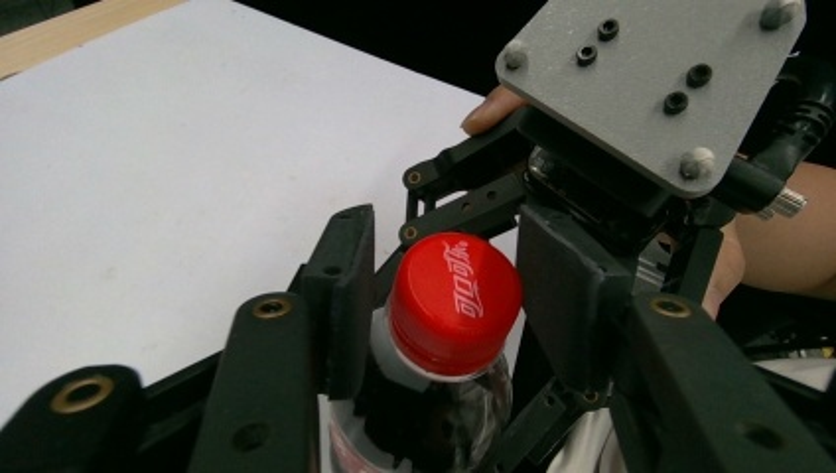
<question>How wide must the gripper open to fit around the red cap?
1: 2.9 cm
2: 1.4 cm
3: 0.7 cm</question>
<answer>1: 2.9 cm</answer>
<question>What's the distance from my viewpoint to the red cap?
1: 18.3 cm
2: 10.1 cm</question>
<answer>2: 10.1 cm</answer>
<question>The red cap @ (456,290) and the bottle @ (422,420): distance?
1: 4.8 cm
2: 9.6 cm</question>
<answer>1: 4.8 cm</answer>
<question>the depth at the bottle?
1: 42.8 cm
2: 18.8 cm
3: 12.5 cm
4: 28.4 cm</question>
<answer>3: 12.5 cm</answer>
